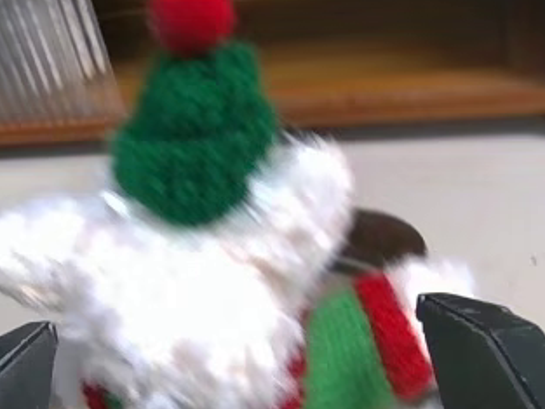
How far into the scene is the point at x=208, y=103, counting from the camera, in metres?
About 0.124 m from the camera.
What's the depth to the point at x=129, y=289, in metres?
That's 0.124 m.
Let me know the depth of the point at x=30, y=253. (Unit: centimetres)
Looks like 11.9 cm.
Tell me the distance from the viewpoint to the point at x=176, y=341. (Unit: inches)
Its depth is about 4.8 in.
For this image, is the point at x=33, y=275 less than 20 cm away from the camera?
Yes.
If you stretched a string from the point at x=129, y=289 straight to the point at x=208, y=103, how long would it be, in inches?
I'd say 1.5 in.
